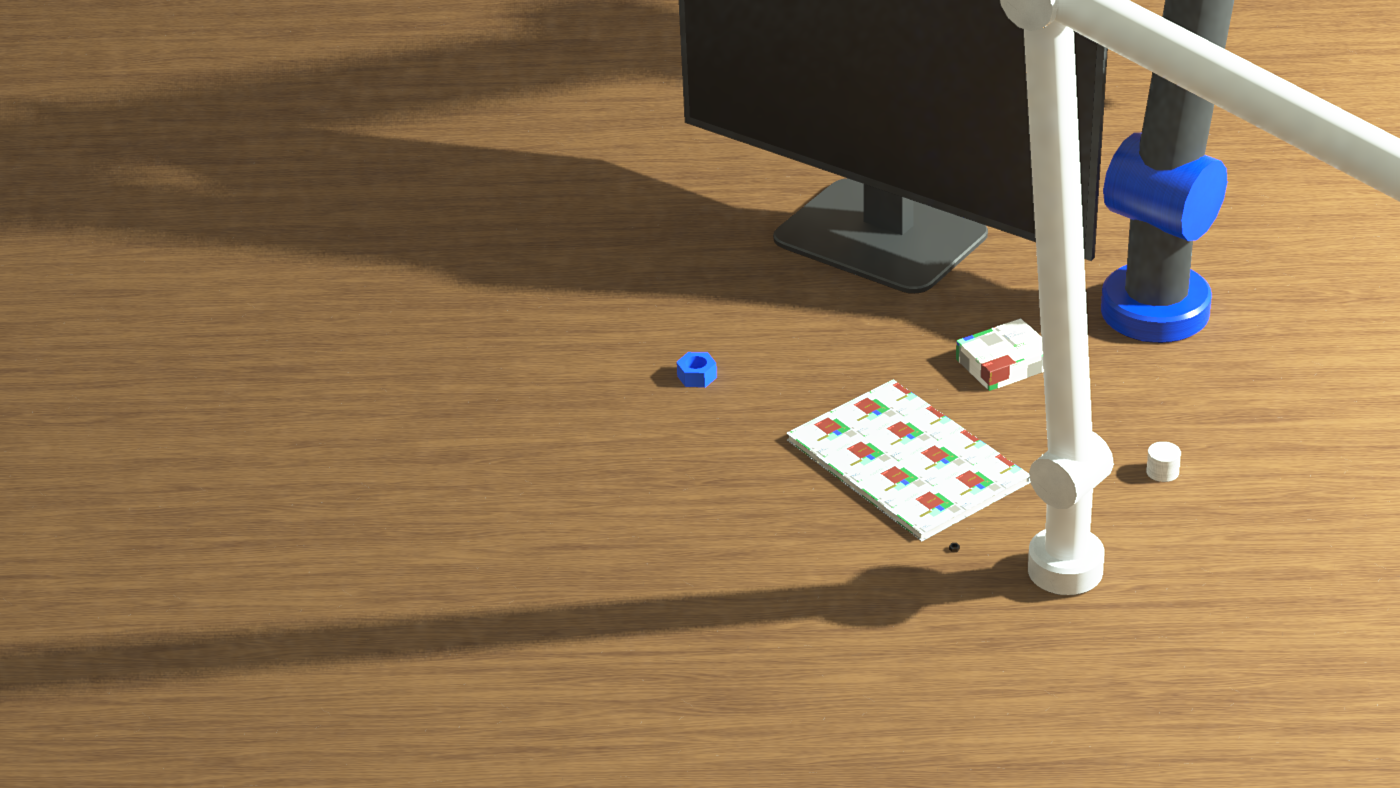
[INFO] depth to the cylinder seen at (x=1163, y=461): 2.71 m
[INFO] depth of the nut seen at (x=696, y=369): 2.89 m
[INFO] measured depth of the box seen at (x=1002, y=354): 2.88 m
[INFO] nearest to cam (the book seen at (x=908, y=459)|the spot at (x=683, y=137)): the book seen at (x=908, y=459)
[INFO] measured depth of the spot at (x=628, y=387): 2.90 m
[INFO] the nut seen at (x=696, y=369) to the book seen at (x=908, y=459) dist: 0.28 m
